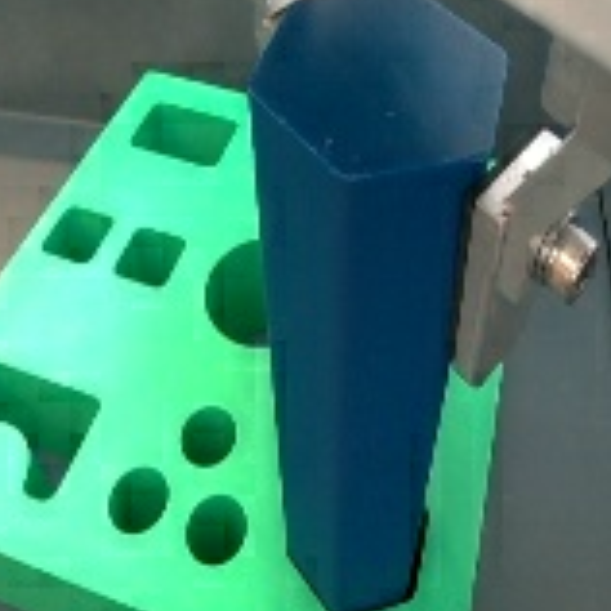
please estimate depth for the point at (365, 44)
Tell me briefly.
Depth: 5.3 in.
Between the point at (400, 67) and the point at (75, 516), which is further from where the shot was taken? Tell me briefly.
The point at (75, 516) is the more distant one.
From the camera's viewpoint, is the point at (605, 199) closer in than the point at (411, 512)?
No
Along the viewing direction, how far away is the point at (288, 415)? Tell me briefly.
About 6.7 in from the camera.
